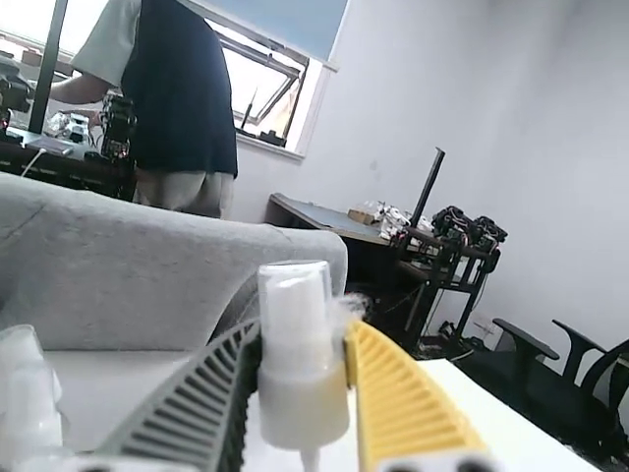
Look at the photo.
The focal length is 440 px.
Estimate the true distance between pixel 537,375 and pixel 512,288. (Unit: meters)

Roughly 1.044 m.

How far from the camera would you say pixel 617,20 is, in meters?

Roughly 2.381 m.

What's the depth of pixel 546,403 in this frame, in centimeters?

Roughly 141.6 cm.

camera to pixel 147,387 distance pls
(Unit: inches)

Roughly 17.9 in.

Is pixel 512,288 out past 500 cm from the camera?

No.

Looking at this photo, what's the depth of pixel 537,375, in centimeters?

Roughly 162.1 cm.

